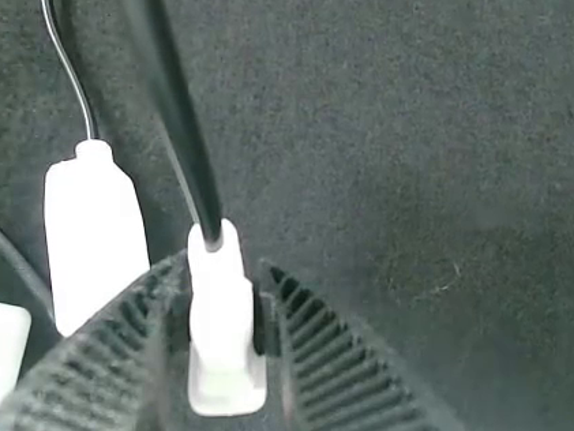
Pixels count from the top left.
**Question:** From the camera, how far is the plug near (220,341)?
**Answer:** About 120 mm.

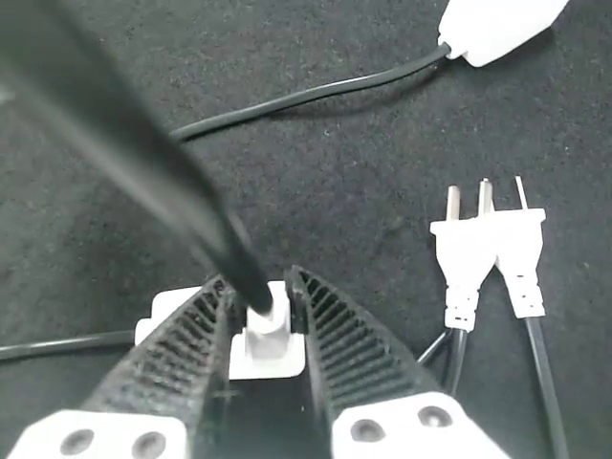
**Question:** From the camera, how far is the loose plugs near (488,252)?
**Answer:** About 155 mm.

